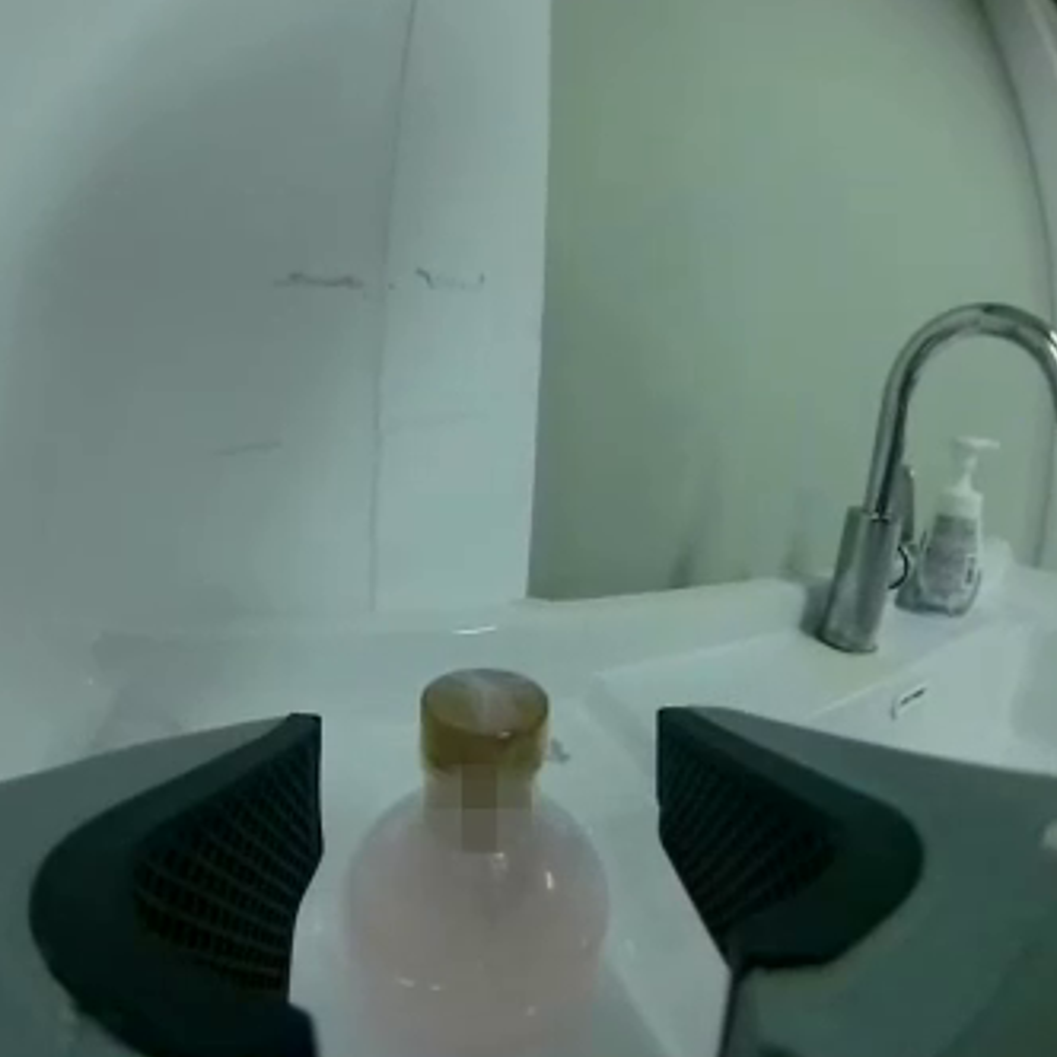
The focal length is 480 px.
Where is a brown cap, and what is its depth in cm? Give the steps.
Pixel: (479, 717)
Edge pixels: (421, 719), (546, 719)
Size in pixels = 546 - 421 = 125 px
True size ~ 2.7 cm
Depth = focal length * true size / size in pixels = 480 * 2.7 / 125 = 10.4 cm
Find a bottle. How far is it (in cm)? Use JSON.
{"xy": [931, 587], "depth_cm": 35.1}
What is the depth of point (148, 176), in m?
0.21
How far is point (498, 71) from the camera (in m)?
0.25
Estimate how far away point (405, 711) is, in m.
0.23
